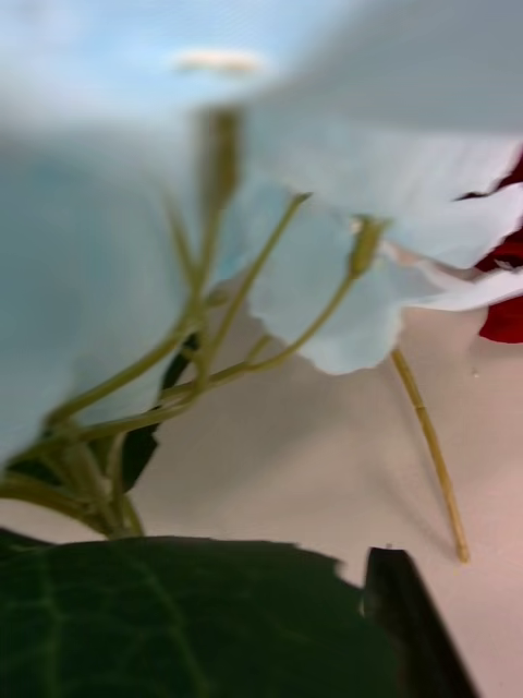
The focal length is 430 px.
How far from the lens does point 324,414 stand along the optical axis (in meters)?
0.125

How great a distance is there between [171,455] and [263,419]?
28 millimetres

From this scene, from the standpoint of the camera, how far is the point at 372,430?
0.127 metres

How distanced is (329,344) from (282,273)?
0.080 ft

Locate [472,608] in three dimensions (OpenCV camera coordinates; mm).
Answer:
(66, 80, 131)

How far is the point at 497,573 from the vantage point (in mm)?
131

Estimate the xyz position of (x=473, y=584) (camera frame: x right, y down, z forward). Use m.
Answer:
(0.066, 0.073, 0.131)

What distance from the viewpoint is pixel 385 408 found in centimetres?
12.7

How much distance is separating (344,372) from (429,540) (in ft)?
0.192

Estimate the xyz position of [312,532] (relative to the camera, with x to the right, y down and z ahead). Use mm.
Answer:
(16, 54, 126)

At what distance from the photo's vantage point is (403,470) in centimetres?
12.8

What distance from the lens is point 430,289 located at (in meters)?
0.125

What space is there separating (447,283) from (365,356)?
33 millimetres

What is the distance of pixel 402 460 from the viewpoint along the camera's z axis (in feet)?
0.419

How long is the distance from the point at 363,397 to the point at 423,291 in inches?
1.41

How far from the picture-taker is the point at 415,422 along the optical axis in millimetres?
128

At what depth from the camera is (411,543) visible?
12.9 centimetres
